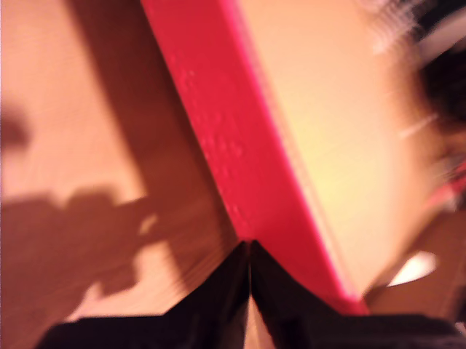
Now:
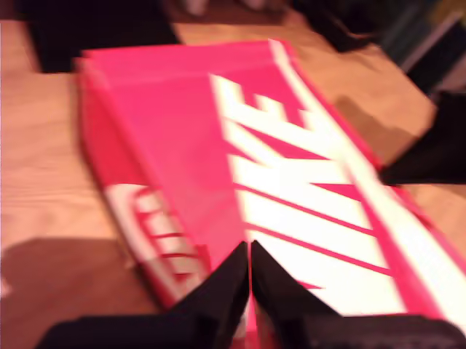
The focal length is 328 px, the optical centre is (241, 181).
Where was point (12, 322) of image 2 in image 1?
out of view
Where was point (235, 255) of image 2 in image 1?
on the gripper
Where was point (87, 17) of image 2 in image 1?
out of view
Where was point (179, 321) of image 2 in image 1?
on the gripper
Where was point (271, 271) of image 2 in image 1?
on the gripper
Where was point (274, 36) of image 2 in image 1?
out of view
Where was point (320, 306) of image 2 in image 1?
on the gripper
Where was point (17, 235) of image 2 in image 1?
out of view
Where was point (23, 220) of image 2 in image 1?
out of view
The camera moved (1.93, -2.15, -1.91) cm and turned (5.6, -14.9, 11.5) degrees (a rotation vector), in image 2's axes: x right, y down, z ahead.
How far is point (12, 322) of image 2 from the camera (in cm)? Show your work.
In image 1: out of view, so can't triangulate
Depth by eye ~ 24.0 cm
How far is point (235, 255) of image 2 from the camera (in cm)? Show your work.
In image 1: it moves with the camera, so can't triangulate
Depth by eye ~ 11.5 cm
